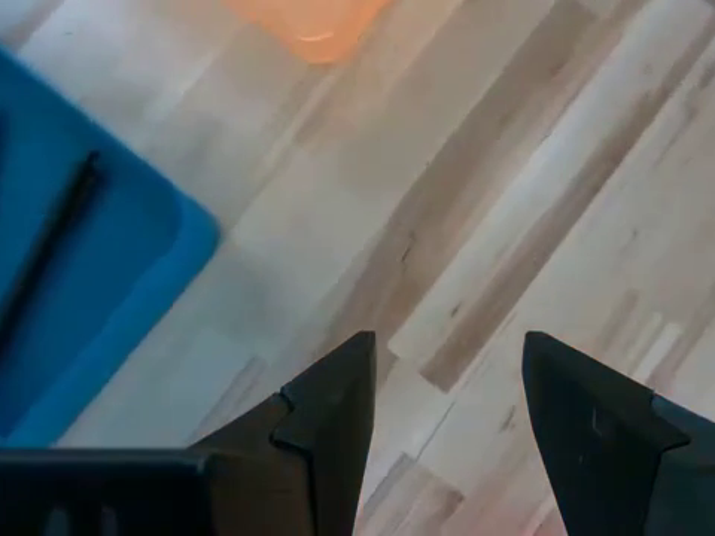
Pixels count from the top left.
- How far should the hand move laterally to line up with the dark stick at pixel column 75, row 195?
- Should be 19.8 cm left.
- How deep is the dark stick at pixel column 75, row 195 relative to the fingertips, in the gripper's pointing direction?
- 16.6 cm ahead.
